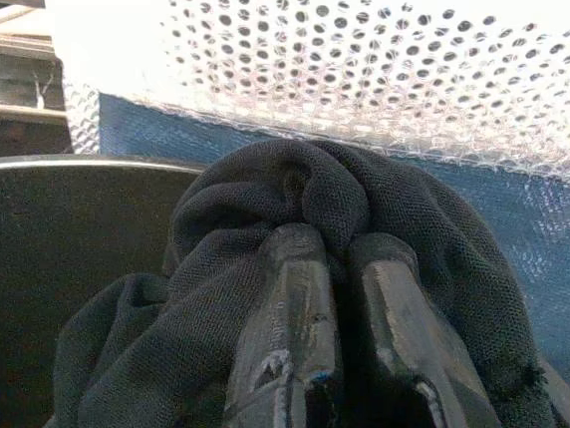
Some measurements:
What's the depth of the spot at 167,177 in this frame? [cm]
18.4 cm.
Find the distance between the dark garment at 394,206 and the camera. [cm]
9.8 cm from the camera.
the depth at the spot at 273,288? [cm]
Maybe 7.7 cm.
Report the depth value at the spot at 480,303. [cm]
Its depth is about 8.7 cm.
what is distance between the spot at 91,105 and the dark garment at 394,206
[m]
0.177 m
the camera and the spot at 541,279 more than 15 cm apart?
Yep.
